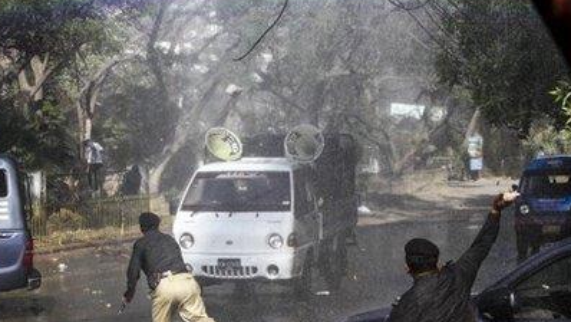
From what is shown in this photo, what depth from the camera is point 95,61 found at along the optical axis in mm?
39089

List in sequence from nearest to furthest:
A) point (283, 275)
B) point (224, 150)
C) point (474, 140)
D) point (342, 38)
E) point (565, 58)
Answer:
point (565, 58) < point (283, 275) < point (224, 150) < point (342, 38) < point (474, 140)

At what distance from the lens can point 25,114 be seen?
27704mm

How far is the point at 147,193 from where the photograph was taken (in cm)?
3529

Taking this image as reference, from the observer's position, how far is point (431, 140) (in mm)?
53979

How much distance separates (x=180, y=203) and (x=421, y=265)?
36.5 feet

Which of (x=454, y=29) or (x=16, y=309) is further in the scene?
(x=454, y=29)

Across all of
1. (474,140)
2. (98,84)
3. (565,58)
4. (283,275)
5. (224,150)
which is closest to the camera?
(565,58)

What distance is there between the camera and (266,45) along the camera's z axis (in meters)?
42.1

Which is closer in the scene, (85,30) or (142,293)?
(142,293)

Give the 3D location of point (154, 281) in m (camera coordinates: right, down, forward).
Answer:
(-1.31, 1.20, 10.96)

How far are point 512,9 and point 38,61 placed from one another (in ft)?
47.1

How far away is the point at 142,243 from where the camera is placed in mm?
10989

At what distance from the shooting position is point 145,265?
10989 millimetres

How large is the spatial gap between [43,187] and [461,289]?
68.2 feet

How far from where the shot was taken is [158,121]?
130ft

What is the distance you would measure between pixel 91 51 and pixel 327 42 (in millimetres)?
13632

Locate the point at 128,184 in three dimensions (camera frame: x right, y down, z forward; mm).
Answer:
(-5000, 754, 34860)

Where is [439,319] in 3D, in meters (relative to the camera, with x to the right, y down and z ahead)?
(0.87, 0.89, 6.22)

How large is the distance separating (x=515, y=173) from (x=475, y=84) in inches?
1479

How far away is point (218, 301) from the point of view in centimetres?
1711

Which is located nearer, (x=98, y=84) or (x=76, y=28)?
(x=76, y=28)

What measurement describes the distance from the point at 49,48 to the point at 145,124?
1699 centimetres
